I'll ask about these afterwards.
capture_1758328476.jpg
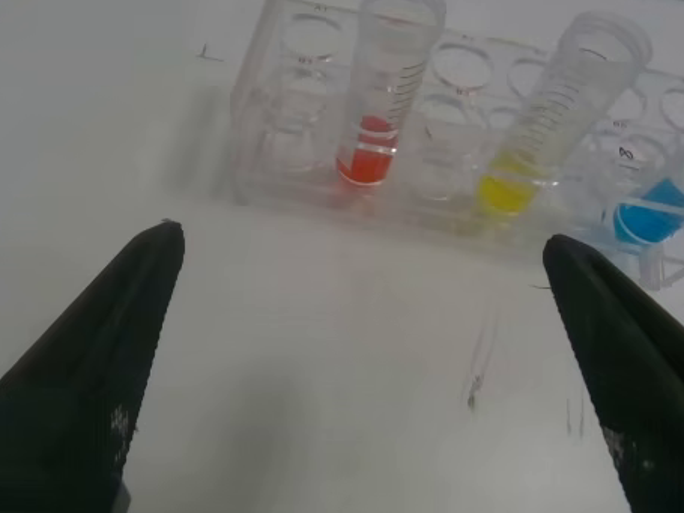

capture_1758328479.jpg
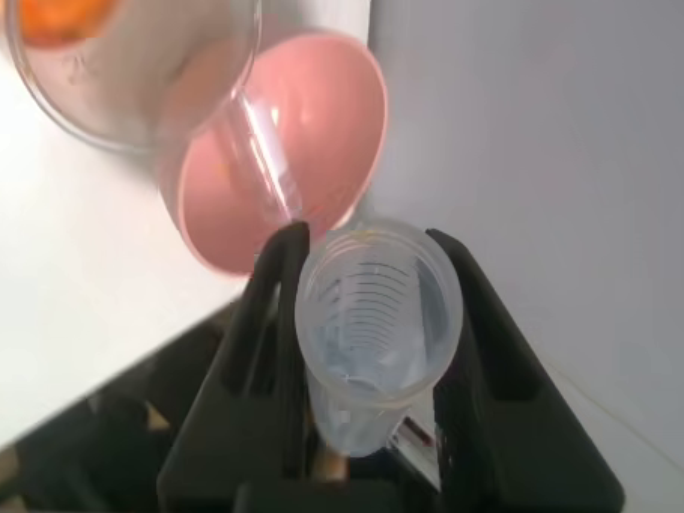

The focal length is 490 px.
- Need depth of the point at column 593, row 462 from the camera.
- 7.0 cm
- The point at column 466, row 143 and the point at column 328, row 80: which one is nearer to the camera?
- The point at column 328, row 80
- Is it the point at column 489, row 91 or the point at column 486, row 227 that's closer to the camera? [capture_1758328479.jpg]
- The point at column 489, row 91
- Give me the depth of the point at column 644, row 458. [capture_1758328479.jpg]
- 38.4 cm
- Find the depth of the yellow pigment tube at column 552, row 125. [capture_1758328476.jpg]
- 20.8 cm
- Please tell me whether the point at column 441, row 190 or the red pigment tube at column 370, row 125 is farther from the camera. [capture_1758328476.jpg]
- The point at column 441, row 190
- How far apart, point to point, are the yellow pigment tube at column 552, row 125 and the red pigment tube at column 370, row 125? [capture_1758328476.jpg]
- 7.8 cm
